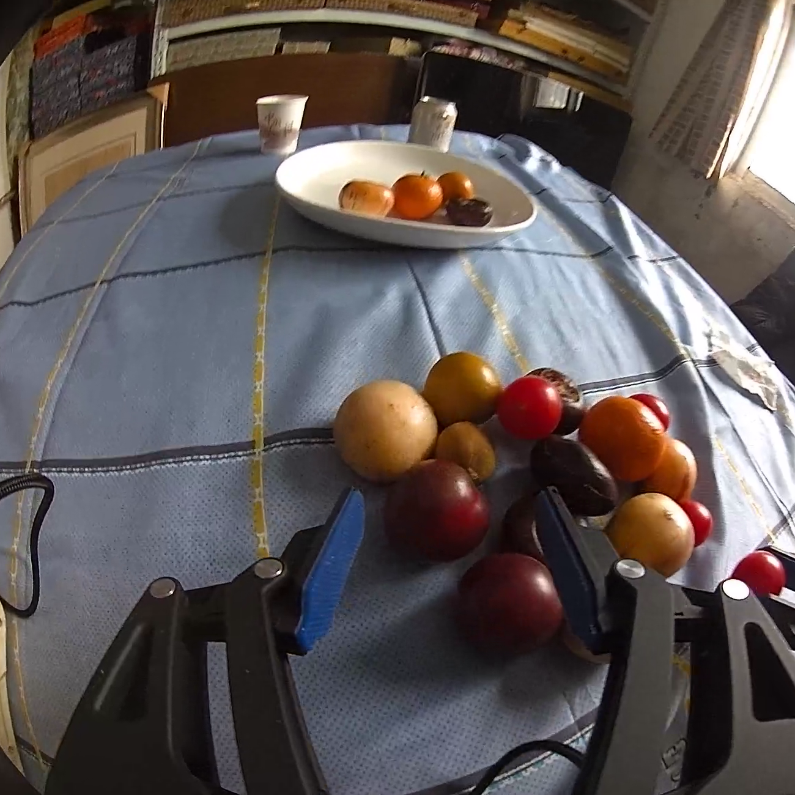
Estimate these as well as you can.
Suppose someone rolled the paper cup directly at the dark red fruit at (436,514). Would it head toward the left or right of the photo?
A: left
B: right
B
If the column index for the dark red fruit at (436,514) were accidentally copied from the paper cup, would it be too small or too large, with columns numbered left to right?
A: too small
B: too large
A
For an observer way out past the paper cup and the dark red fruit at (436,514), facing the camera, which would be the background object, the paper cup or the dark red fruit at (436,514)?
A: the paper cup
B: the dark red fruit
B
